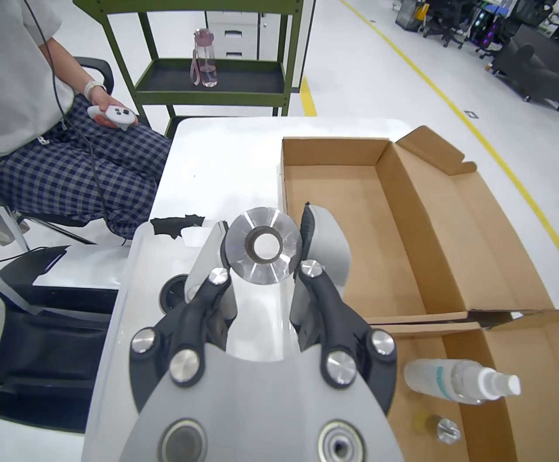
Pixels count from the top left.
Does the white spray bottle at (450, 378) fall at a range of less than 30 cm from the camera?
Yes
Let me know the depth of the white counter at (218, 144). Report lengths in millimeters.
It's 478 mm away.
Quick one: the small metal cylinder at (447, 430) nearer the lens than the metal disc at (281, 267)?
No
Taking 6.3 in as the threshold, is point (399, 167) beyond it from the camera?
Yes
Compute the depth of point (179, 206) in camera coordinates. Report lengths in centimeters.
Point (179, 206) sits about 39.0 cm away.
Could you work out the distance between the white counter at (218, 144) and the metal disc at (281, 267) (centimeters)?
Roughly 44.4 cm.
